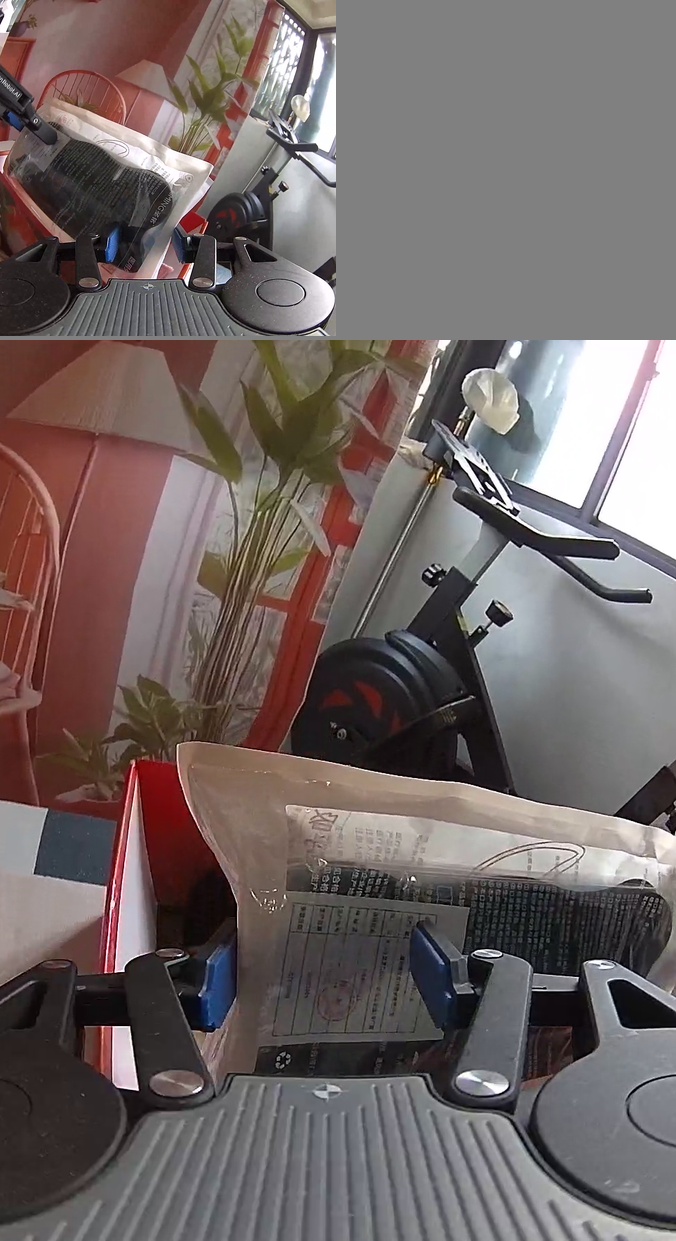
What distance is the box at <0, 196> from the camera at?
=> 17.5 centimetres
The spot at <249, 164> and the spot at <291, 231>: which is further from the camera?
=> the spot at <249, 164>
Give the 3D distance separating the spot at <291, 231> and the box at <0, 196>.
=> 126.3 centimetres
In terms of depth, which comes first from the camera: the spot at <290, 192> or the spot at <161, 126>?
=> the spot at <161, 126>
